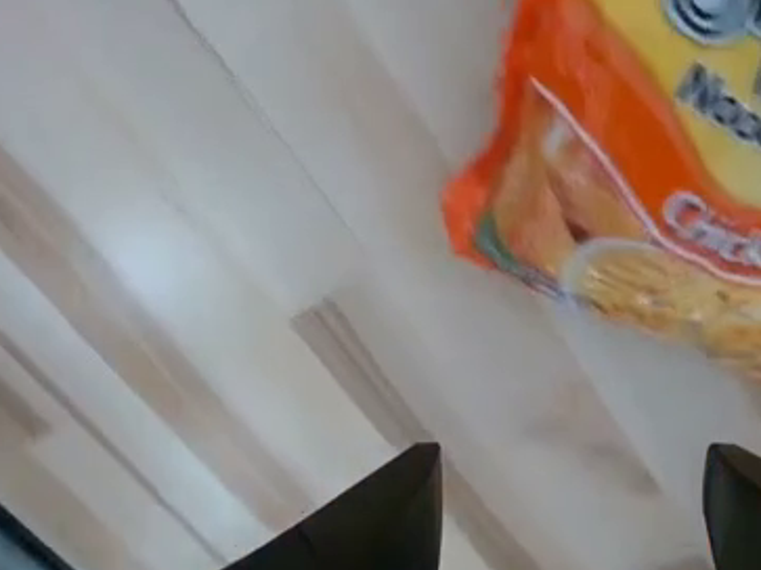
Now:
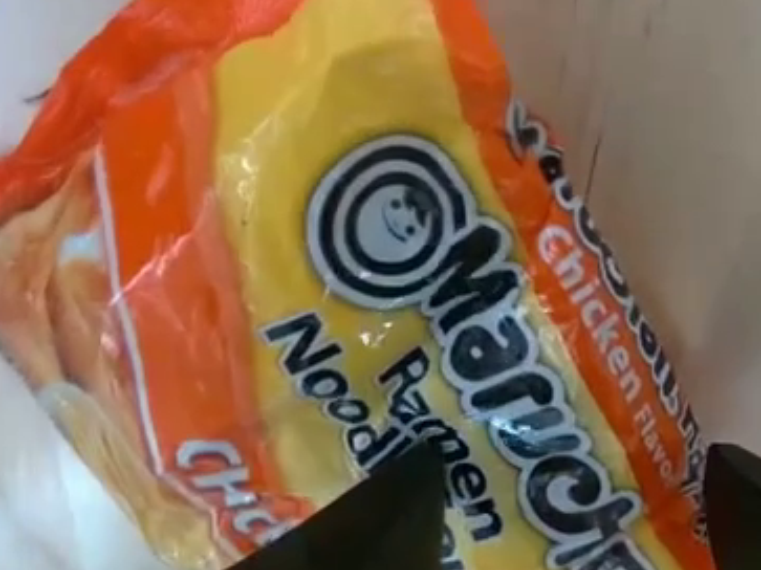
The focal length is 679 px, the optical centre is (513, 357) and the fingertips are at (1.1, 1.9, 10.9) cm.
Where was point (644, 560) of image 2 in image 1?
out of view
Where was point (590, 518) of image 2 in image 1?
out of view
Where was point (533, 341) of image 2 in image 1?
out of view
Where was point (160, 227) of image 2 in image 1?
[578, 66]
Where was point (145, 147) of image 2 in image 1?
[546, 34]
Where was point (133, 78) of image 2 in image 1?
[533, 35]
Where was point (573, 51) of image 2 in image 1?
out of view
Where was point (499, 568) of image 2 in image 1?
out of view
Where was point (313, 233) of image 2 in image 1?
[671, 10]
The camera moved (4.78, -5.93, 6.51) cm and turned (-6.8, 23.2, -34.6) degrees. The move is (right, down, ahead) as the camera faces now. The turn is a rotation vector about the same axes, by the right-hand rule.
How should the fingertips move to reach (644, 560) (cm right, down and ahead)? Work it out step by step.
Same point in image 1: out of view, so can't triangulate
Estimated depth ≈ 10.3 cm
Right of the camera = (x − centre x) × depth / focal length = (644 − 513) × 10.3 / 679 = 2.0 cm
Down from the camera = (y − centre y) × depth / focal length = (560 − 357) × 10.3 / 679 = 3.1 cm
From the fingertips = (right, down, depth) − fingertips = (2.0, 3.1, 10.3) − (1.1, 1.9, 10.9) = (0.9, 1.2, -0.6) cm
Would the fingertips close on that exact spot? yes
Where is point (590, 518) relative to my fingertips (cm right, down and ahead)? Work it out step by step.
Same point in image 1: out of view, so can't triangulate
Estimated depth ≈ 10.1 cm
Right of the camera = (x − centre x) × depth / focal length = (590 − 513) × 10.1 / 679 = 1.1 cm
Down from the camera = (y − centre y) × depth / focal length = (518 − 357) × 10.1 / 679 = 2.4 cm
From the fingertips = (right, down, depth) − fingertips = (1.1, 2.4, 10.1) − (1.1, 1.9, 10.9) = (0.0, 0.5, -0.8) cm
Would the fingertips close on that exact spot? yes
